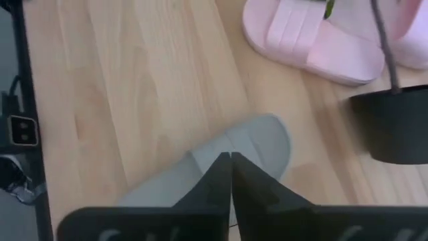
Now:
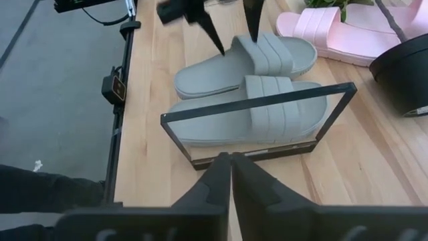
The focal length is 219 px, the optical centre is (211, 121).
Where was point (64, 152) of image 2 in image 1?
out of view
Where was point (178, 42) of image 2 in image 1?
[104, 33]
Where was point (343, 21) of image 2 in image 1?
[326, 17]
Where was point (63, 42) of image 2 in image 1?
out of view
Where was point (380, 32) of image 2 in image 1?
[365, 39]
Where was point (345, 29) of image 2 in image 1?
[328, 33]
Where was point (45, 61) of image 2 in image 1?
out of view
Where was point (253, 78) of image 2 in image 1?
hidden
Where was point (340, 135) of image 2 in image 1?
[310, 177]
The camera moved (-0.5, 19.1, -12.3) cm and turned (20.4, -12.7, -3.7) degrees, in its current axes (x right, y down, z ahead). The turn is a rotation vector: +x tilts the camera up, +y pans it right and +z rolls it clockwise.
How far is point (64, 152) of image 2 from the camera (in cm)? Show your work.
Match in image 1: out of view, so can't triangulate
Depth ≈ 152.7 cm
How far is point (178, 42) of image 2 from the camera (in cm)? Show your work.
Match in image 1: (104, 33)
Lens distortion: small
Without the rotation = (104, 33) rotated by (-20.4, 12.7, 3.7) degrees = (167, 114)
Disparity in y = 114 - 42 = 72 px
Pixels from centre = 114 - 121 = -7 px
Depth = (focal length · move down - pixels from centre · move ahead) / disparity = (219 · 19.1 - (-7) · (-12.3)) / 72 = (4182.9 - 86.1) / 72 = 4096.8 / 72 = 56.9 cm
